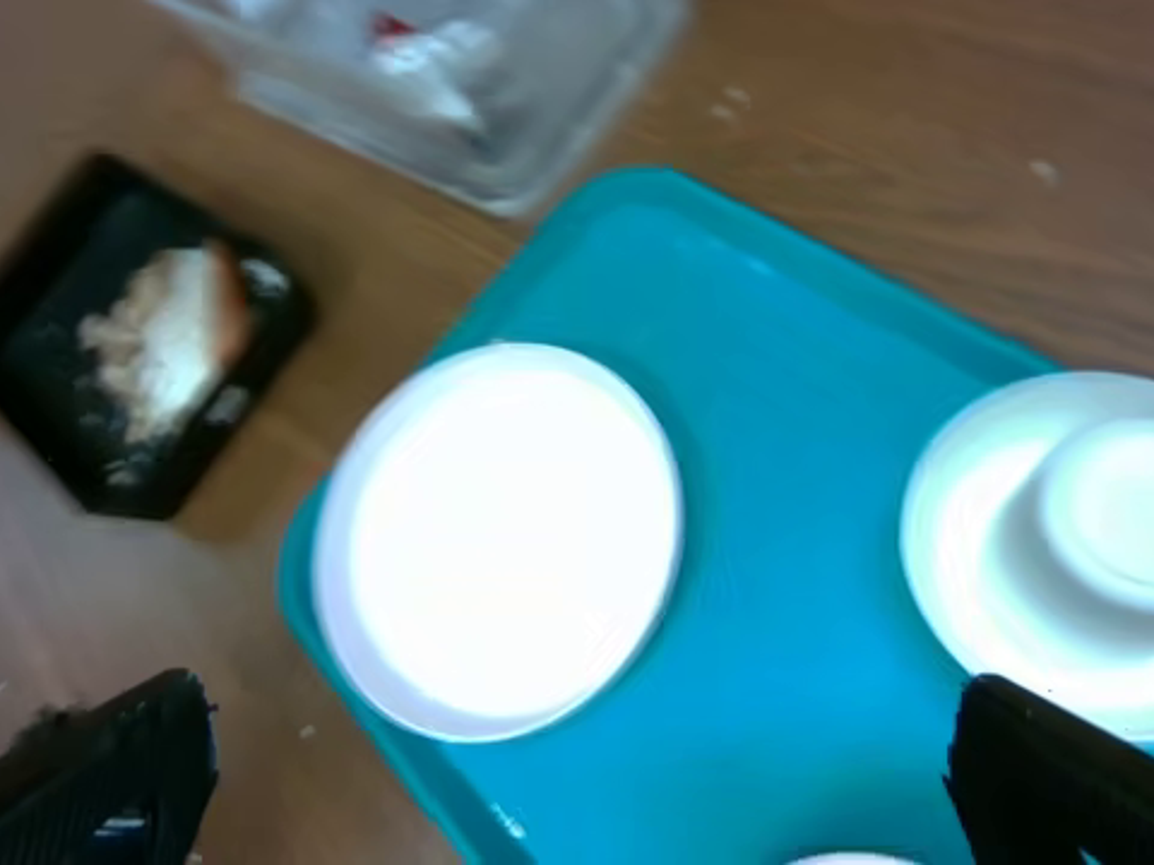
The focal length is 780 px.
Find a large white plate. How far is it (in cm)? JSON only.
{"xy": [503, 529], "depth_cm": 37.4}
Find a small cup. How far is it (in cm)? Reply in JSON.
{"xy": [1152, 503], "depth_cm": 21.2}
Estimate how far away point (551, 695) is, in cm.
33.1
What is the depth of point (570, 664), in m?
0.34
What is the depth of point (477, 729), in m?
0.33
